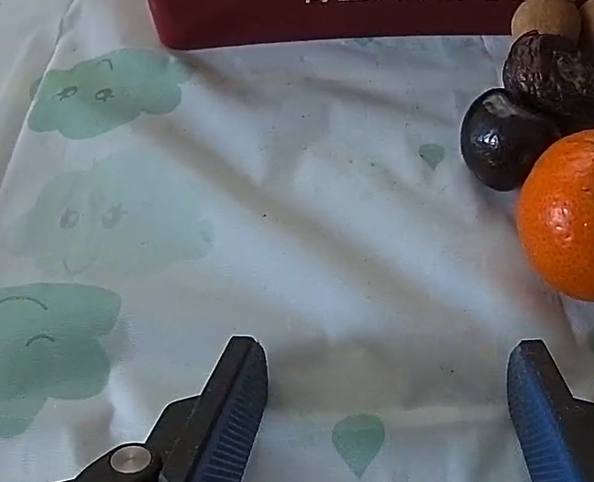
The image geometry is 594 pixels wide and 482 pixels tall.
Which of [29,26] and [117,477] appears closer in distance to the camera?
[117,477]

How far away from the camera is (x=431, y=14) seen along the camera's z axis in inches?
6.98

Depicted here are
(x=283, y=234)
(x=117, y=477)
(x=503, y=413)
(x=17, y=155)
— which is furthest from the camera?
(x=17, y=155)

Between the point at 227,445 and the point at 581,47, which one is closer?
the point at 227,445

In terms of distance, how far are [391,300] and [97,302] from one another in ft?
0.251

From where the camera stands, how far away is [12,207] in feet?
0.539

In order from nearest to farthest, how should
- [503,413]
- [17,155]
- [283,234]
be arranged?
[503,413] → [283,234] → [17,155]

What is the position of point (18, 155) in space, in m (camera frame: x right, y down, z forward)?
(-0.097, -0.028, 0.177)

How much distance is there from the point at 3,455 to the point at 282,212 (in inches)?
3.94

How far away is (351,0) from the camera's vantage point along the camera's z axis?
175 millimetres

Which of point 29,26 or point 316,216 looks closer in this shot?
point 316,216

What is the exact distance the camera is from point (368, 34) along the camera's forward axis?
0.612ft

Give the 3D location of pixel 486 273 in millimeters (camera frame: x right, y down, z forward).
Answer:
(47, 8, 134)

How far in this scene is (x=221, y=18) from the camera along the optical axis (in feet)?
0.599

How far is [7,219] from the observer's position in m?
0.162

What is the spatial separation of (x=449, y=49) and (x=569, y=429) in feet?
0.456

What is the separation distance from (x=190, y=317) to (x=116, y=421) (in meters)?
0.032

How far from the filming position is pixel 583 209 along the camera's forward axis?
0.351 feet

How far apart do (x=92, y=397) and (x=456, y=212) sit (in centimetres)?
10.5

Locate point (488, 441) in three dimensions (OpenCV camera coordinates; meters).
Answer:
(0.040, 0.045, 0.112)

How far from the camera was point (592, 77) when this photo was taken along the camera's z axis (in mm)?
144

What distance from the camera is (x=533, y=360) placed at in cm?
10.4

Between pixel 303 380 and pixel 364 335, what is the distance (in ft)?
0.058
